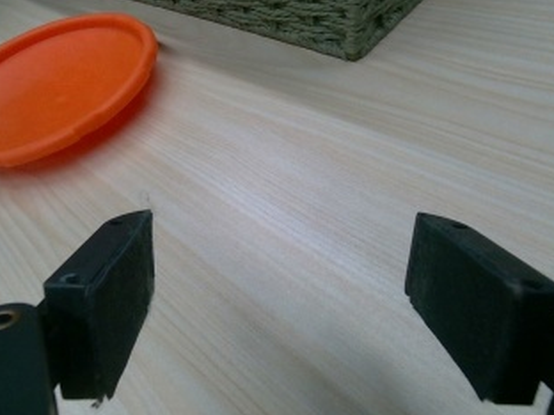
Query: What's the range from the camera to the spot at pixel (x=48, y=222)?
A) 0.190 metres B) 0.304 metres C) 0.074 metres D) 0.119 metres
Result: A
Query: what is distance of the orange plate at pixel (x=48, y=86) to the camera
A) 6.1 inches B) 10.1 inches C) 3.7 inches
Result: B
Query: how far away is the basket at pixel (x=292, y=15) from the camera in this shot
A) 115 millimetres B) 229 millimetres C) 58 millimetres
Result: B
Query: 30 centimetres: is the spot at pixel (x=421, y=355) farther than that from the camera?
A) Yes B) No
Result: B
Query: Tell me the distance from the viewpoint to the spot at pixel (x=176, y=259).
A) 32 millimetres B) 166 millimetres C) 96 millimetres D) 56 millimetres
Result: B
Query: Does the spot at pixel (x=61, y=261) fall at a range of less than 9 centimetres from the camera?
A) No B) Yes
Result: A
